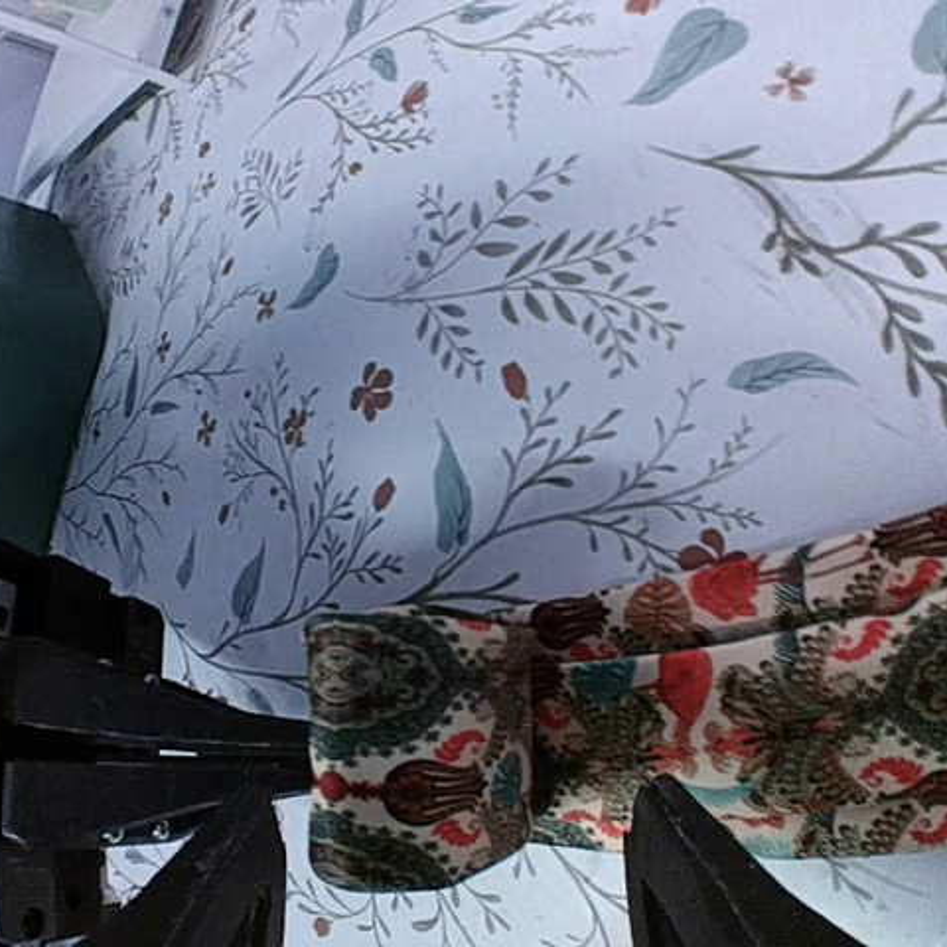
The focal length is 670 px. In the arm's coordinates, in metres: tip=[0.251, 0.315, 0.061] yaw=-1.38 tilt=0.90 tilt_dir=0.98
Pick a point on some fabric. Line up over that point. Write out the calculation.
Fabric: pixel (859, 695)
Where the gripper would land: (596, 750)
Offset right in the picture ≈ 0.051 m
Offset up in the picture ≈ 0.013 m
Picture right, in the arm's axes = (cos(yaw), sin(yaw)) = (cos(-1.38), sin(-1.38)) = (0.190, -0.982)
Picture up, in the arm's axes = (-sin(yaw), cos(yaw)) = (0.982, 0.190)
Move = offset right · picture right + offset up · picture up = 0.051 · (0.190, -0.982) + 0.013 · (0.982, 0.190) = (0.022, -0.048) m
New position = tip + move = (0.251, 0.315) + (0.022, -0.048) = (0.273, 0.267) m
Length of the move = √(0.022² + (-0.048)²) = 0.053 m
Already lined up (within 0.02 m)? 0.053 ≥ 0.02, so no
